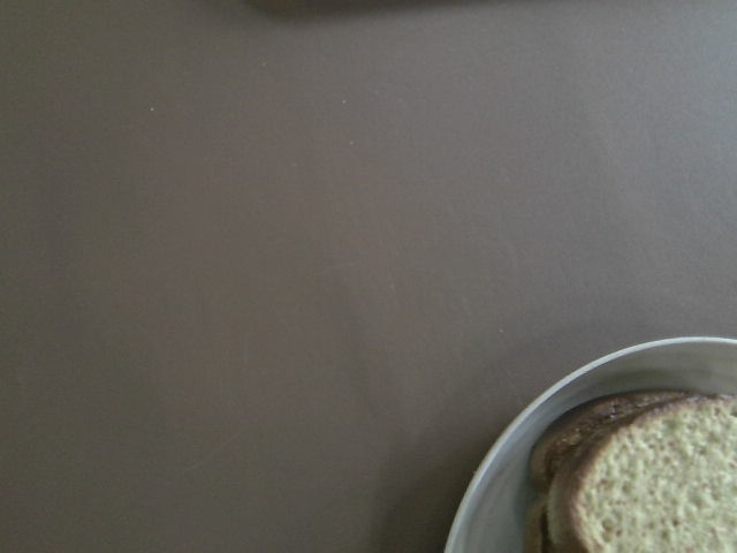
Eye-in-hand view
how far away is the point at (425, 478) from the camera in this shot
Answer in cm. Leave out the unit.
20.2
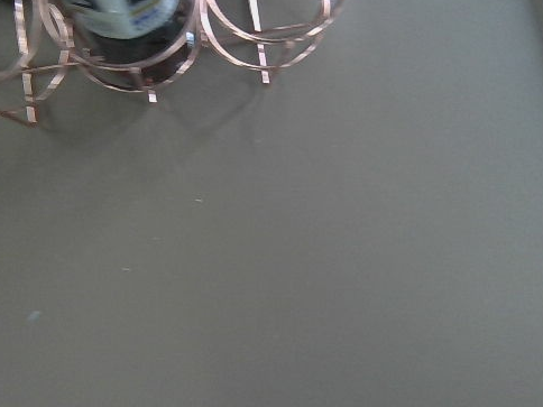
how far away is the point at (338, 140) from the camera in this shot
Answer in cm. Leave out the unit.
42.0
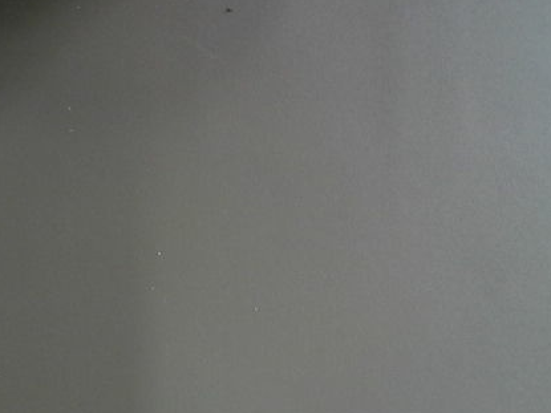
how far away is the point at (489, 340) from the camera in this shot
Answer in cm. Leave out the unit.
33.2
